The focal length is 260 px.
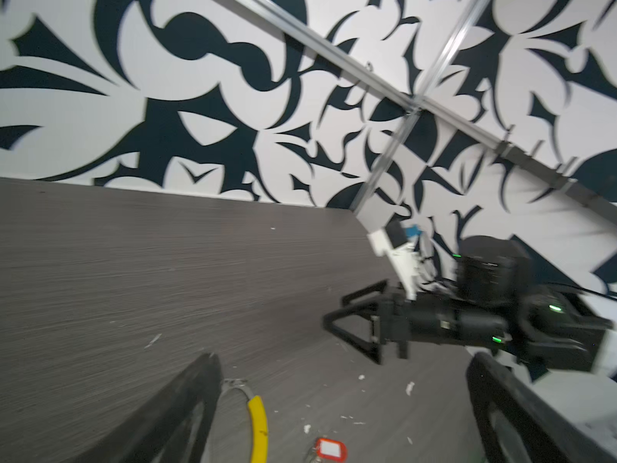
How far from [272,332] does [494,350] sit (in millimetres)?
337

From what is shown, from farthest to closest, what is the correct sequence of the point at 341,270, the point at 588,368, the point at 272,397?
the point at 341,270
the point at 272,397
the point at 588,368

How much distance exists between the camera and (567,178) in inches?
20.33

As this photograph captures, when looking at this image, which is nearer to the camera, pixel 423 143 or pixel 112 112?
pixel 112 112

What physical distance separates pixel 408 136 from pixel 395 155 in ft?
0.25

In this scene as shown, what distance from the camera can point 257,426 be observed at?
35.7cm

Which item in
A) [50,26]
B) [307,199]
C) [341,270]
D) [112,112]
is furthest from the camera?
[307,199]

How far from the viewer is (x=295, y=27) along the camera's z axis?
0.52m

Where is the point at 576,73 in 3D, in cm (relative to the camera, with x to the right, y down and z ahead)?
(63.5, -35.0, 52.0)

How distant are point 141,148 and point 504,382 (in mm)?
676

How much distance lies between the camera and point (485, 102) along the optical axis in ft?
2.21

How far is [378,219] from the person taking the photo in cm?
97.5

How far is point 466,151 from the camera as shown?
0.72 metres

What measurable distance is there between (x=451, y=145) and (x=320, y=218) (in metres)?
0.47

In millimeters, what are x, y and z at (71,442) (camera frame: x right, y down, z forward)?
(-228, 192, 295)

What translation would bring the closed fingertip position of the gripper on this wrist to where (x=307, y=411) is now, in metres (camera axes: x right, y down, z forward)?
(-0.010, 0.201, 0.300)

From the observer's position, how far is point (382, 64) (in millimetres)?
691

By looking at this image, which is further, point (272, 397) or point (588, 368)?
point (272, 397)

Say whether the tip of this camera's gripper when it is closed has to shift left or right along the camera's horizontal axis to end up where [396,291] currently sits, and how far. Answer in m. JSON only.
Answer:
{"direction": "right", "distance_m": 0.095}

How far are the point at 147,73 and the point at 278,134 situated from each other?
290 millimetres

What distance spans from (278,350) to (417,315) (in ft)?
0.83

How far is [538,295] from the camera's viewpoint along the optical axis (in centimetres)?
25.9

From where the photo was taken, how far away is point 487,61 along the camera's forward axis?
67.2 cm

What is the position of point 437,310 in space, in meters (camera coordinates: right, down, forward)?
(0.149, 0.084, 0.284)

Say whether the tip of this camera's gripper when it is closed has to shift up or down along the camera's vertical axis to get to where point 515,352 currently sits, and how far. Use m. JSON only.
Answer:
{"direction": "down", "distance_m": 0.075}

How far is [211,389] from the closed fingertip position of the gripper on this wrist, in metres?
0.05
